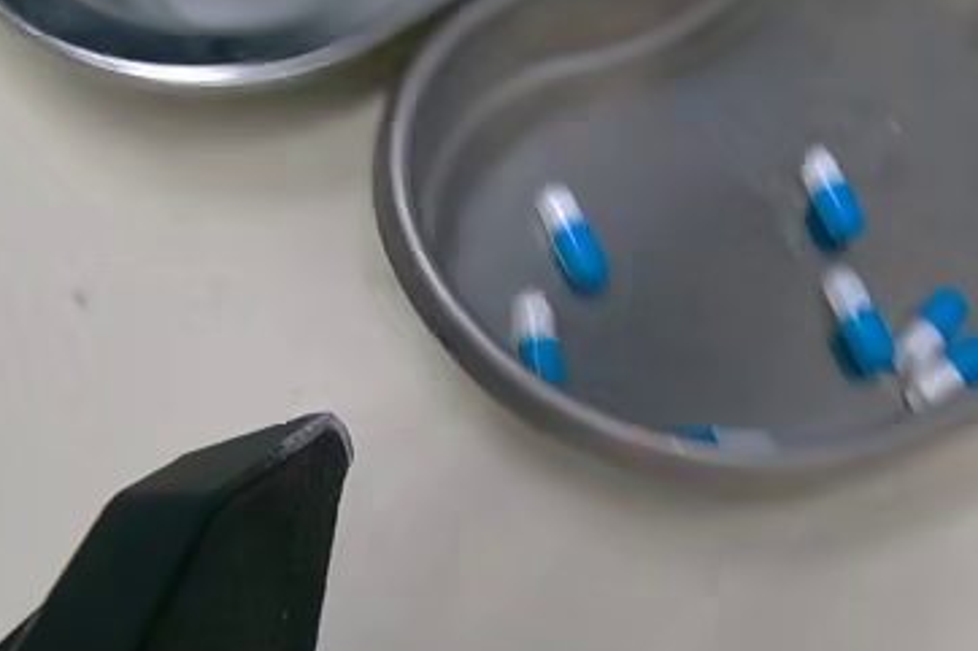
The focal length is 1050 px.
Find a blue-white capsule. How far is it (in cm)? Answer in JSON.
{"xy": [582, 257], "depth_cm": 19.4}
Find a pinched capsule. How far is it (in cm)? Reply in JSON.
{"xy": [863, 333], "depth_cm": 19.8}
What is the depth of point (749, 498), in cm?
18.3
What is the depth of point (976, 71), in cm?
23.4
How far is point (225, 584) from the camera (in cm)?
7.1
